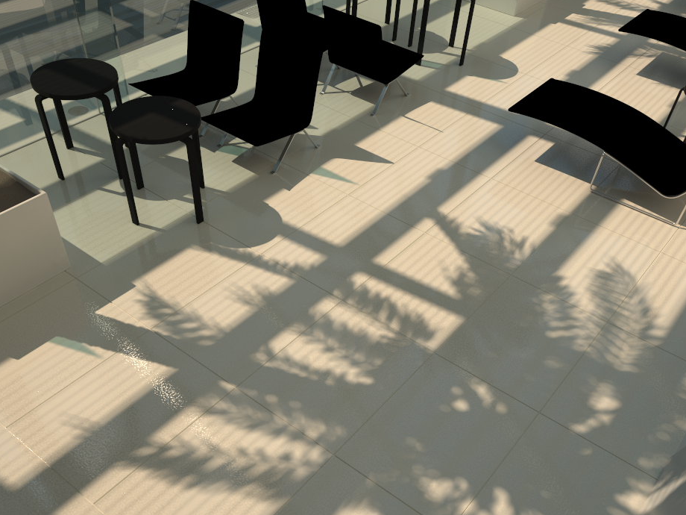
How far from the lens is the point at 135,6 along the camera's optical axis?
6.75 meters

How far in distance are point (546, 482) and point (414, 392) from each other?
3.30ft

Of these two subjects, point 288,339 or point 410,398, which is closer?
point 410,398

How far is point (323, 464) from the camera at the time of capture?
374cm

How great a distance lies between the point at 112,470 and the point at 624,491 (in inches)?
120

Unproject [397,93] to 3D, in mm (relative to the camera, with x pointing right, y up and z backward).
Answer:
(599, 1747, -7595)

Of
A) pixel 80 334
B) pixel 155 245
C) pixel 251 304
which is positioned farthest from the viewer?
pixel 155 245

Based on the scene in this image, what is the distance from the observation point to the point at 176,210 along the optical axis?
566cm

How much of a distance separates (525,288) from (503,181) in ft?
4.96

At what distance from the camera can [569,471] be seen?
3.79 m

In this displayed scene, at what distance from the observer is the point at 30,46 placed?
6.04 metres

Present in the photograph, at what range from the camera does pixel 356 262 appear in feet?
17.3

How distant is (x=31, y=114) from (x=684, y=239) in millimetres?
5900

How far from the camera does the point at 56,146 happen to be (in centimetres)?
634

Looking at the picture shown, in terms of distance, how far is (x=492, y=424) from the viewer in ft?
13.3

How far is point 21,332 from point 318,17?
5.26 m

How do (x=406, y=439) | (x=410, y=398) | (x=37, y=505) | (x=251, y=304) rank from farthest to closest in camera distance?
(x=251, y=304), (x=410, y=398), (x=406, y=439), (x=37, y=505)

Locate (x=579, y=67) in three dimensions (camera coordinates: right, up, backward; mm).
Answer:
(2850, 2233, -8427)

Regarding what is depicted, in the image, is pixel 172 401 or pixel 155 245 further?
pixel 155 245

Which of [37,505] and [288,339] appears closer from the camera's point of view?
[37,505]

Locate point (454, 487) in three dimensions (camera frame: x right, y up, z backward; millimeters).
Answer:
(660, -1335, -3658)

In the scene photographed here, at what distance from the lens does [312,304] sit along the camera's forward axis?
190 inches

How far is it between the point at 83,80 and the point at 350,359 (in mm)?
3231
